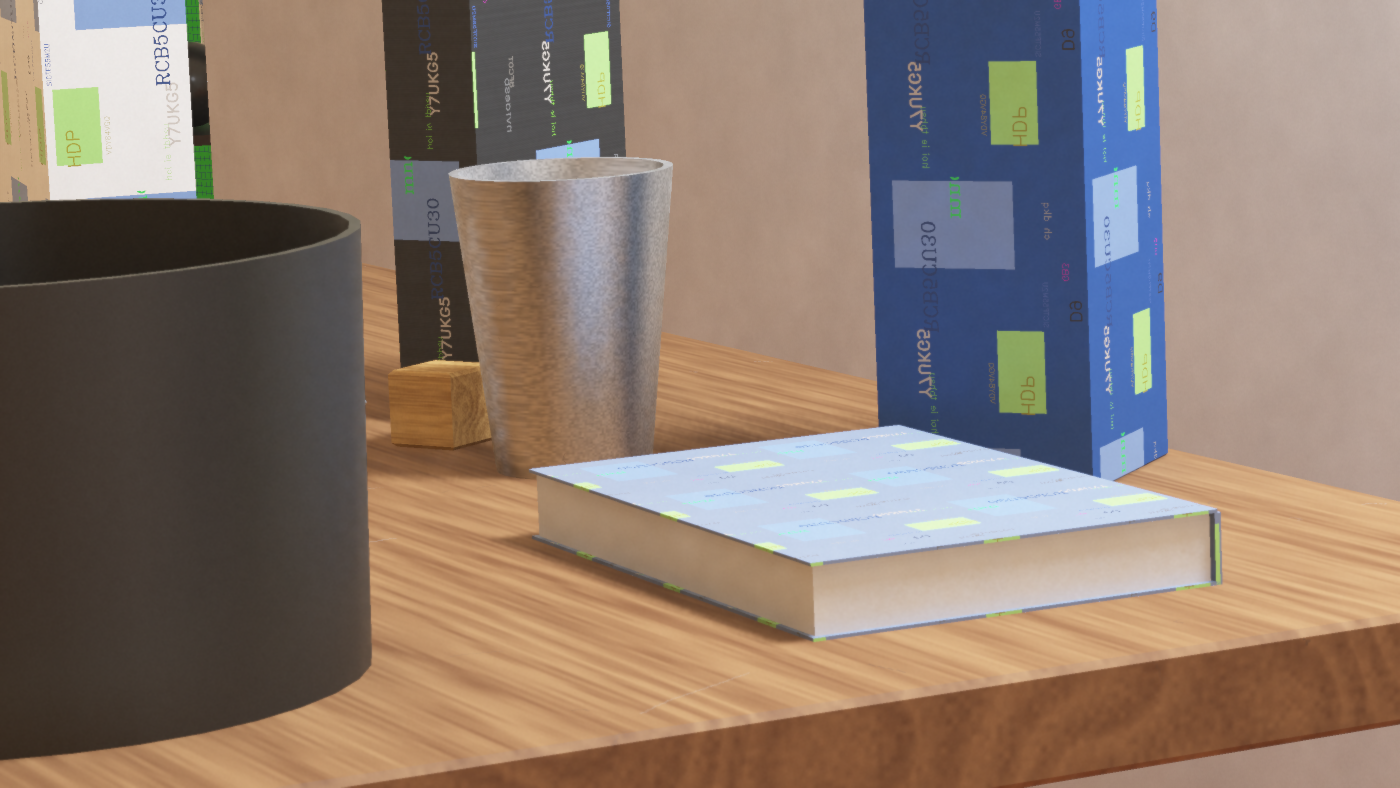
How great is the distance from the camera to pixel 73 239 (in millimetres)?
1265

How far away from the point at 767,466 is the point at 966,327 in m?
0.099

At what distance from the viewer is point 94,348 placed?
42.61 inches

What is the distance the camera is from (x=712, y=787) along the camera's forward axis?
43.45 inches

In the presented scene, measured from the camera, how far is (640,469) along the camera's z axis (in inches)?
52.83

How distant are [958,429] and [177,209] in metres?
0.280

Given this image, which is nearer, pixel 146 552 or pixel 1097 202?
pixel 146 552

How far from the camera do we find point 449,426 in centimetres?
152.0

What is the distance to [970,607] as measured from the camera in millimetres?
1211

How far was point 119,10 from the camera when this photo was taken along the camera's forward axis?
1888 mm

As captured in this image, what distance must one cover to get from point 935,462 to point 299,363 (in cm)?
26.9

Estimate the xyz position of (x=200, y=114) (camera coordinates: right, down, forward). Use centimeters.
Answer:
(-38.6, -21.6, 349.5)

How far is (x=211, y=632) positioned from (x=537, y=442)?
1.160ft

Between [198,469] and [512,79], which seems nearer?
[198,469]

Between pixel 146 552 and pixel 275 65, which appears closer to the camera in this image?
pixel 146 552

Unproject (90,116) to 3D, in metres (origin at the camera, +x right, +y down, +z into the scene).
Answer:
(-0.255, -0.116, 1.891)

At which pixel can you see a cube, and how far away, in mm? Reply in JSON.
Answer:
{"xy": [438, 406], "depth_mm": 1521}

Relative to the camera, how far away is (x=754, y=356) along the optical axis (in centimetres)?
171.2
